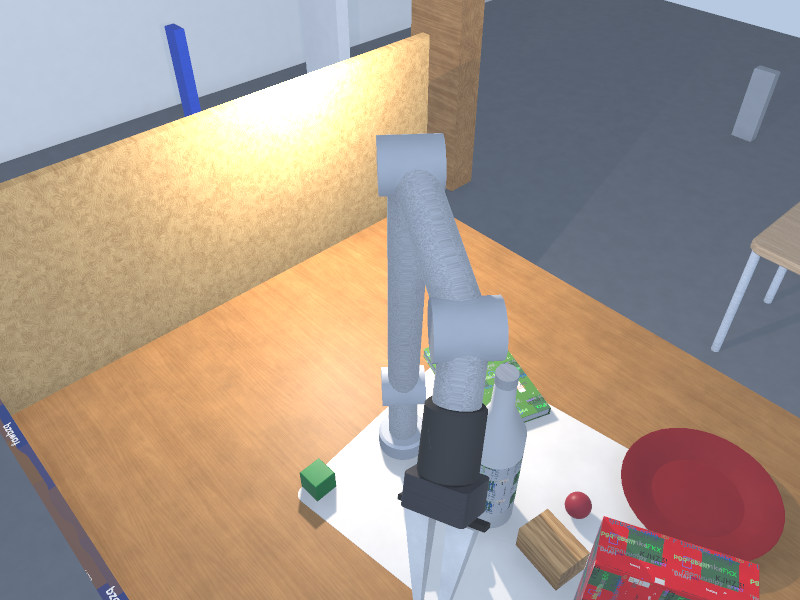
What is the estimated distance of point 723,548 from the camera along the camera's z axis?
0.991 meters

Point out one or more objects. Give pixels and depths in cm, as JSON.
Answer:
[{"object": "cube", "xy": [318, 479], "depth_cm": 104.7}, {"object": "bottle", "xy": [502, 447], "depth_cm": 90.1}]

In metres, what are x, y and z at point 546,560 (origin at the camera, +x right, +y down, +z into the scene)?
(0.201, 0.357, 0.945)

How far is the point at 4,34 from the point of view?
310.4 centimetres

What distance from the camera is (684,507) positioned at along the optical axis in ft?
3.441

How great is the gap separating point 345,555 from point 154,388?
1.580ft

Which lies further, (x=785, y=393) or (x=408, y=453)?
(x=785, y=393)

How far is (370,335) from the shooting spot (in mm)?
1335

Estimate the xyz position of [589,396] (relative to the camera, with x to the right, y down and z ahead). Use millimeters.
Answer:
(335, 171, 1219)

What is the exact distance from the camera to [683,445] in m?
1.125

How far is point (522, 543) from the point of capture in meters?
0.987

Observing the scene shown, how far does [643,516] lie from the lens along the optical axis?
102.1 centimetres

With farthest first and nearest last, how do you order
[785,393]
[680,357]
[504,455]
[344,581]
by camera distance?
[785,393]
[680,357]
[344,581]
[504,455]

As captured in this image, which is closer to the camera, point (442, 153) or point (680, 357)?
point (442, 153)

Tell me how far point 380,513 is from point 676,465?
48.1 cm

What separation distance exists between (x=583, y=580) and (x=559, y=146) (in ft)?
9.593

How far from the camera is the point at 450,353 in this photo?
23.64 inches

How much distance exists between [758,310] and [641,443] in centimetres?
173.6
